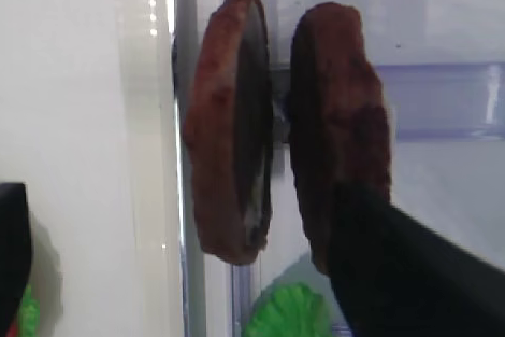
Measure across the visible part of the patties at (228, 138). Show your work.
True size ≈ 8.3 cm
Opposite edges: (228, 0), (228, 263)
Size in pixels = 263 - 0 = 263 px
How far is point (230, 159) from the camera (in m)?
0.139
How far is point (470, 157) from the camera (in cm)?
23.5
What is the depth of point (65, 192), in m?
0.249
